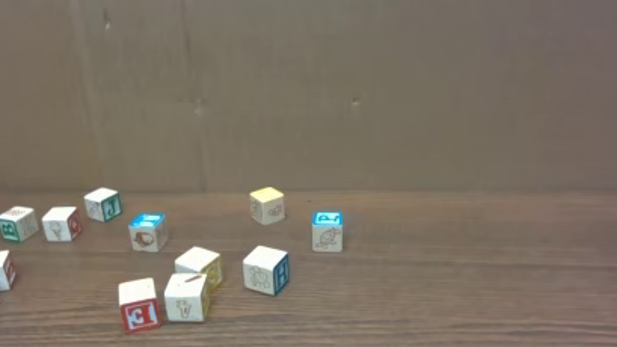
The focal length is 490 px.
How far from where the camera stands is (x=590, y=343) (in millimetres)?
374

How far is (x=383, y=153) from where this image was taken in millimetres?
607

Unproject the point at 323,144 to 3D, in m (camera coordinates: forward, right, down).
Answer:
(0.605, 0.016, -0.035)

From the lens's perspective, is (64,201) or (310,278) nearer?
(310,278)

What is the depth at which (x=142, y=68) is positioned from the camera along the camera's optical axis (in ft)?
1.887

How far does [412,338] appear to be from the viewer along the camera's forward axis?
0.377 meters

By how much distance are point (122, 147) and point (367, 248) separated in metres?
0.341

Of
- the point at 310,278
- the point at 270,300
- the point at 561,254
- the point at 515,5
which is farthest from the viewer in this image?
the point at 515,5

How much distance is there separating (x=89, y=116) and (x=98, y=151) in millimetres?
48

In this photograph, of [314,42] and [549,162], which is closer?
[314,42]

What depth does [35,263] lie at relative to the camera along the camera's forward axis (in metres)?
0.477

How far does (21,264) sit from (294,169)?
33.3 cm

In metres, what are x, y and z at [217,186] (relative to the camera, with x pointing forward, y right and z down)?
(0.635, -0.120, 0.017)

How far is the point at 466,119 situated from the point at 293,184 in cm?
21.5

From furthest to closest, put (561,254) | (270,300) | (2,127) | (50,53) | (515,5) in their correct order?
1. (2,127)
2. (50,53)
3. (515,5)
4. (561,254)
5. (270,300)

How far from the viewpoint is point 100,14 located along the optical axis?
552 mm

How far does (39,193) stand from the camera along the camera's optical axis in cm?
65.0

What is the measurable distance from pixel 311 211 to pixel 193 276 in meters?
0.209

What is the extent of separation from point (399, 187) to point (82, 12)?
433 mm

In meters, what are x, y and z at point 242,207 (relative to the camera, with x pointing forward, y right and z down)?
(0.594, -0.082, 0.042)

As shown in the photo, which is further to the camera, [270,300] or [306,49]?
[306,49]

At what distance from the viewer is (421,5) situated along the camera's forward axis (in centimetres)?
53.9

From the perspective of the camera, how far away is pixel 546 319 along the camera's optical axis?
0.400 m
